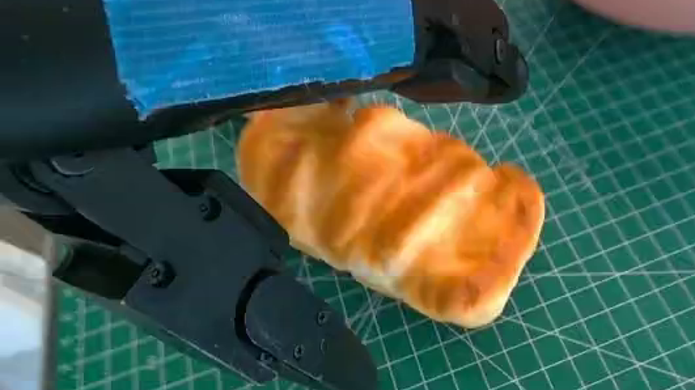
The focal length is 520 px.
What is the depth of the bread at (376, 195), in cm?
17.3
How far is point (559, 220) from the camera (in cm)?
19.6
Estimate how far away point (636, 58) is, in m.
0.236
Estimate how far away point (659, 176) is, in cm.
20.2
